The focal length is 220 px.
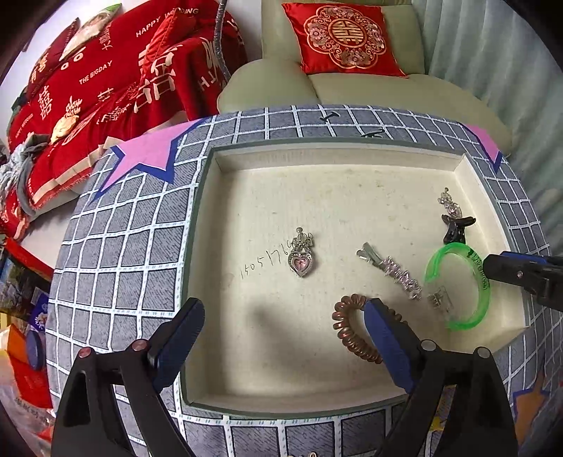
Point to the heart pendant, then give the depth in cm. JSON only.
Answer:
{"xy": [301, 262], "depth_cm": 15.7}

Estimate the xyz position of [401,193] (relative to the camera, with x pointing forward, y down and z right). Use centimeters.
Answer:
(18.7, -4.6, 11.5)

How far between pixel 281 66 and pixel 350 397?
75.9 centimetres

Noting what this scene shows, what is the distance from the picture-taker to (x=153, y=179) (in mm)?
220

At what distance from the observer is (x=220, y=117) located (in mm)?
269

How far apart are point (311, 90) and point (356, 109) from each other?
29.5 centimetres

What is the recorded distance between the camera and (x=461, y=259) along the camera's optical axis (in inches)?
6.00

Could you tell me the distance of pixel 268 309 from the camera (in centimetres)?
14.7

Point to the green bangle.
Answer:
(457, 285)

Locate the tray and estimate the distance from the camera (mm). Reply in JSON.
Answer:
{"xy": [246, 197], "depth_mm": 192}

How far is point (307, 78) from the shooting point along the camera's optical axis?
53.5 cm

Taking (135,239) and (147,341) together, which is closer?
(147,341)

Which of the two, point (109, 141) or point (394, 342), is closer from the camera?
point (394, 342)

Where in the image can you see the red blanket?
[105, 80]

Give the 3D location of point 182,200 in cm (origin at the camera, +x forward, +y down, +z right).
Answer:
(20.0, -4.0, -10.3)

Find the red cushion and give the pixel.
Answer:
[343, 37]

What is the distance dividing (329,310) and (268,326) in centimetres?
4.4

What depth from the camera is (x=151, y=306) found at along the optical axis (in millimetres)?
152

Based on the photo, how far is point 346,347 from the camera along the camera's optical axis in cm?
13.2

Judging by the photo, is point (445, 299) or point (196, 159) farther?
point (196, 159)

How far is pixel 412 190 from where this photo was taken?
0.19 meters

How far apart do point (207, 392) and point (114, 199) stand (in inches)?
9.67
